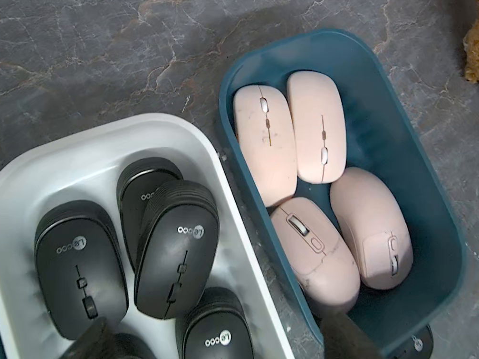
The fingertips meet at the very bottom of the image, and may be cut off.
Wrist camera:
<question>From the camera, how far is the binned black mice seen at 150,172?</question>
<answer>10.2 inches</answer>
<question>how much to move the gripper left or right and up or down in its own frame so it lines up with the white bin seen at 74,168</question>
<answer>left 4.5 inches, down 1.3 inches</answer>
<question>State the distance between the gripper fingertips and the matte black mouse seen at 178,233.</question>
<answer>5.3 inches</answer>
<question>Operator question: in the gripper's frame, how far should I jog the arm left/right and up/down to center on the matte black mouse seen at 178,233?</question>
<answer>left 1.2 inches, down 2.4 inches</answer>
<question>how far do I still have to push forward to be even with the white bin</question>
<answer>6.2 inches</answer>
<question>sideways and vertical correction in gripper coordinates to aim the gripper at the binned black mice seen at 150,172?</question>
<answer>left 2.2 inches, down 1.6 inches</answer>
